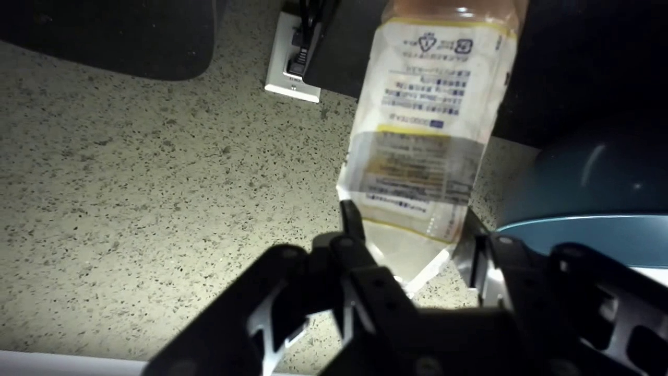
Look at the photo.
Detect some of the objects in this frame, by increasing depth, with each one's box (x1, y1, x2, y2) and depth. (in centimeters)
1. dark blue container: [498, 113, 668, 268], 31.9 cm
2. black plastic object: [304, 0, 666, 148], 32.0 cm
3. black plastic object: [0, 0, 226, 80], 33.6 cm
4. white power outlet: [265, 12, 321, 103], 47.2 cm

